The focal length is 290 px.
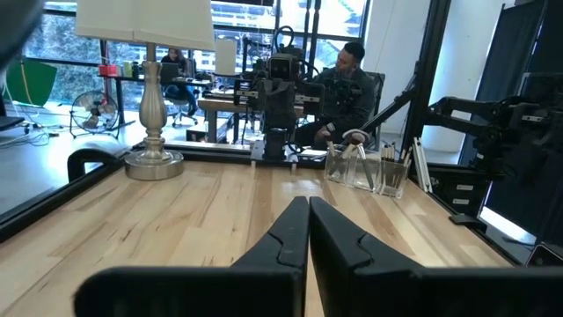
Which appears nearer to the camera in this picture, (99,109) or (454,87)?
(454,87)

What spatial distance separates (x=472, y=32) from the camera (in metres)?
3.09

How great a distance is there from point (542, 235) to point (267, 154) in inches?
94.11

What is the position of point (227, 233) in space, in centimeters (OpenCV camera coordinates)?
(-8.8, 11.4, 44.9)

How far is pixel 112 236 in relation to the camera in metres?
0.42

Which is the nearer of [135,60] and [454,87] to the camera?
[454,87]

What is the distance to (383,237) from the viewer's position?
1.553 feet

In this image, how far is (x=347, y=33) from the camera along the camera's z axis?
3.57 meters

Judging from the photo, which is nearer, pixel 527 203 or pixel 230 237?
pixel 230 237

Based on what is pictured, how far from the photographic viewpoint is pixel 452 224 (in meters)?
0.54

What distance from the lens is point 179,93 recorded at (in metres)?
4.48

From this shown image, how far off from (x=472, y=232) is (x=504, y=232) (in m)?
2.36

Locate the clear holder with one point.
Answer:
[369,167]

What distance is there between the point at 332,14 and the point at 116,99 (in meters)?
3.21

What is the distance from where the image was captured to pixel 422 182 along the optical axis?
70.3cm

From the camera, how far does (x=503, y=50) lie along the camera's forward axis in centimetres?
230.8

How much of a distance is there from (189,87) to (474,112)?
4.37m

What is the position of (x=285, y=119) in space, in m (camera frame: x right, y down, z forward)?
(0.005, -0.106, 0.717)
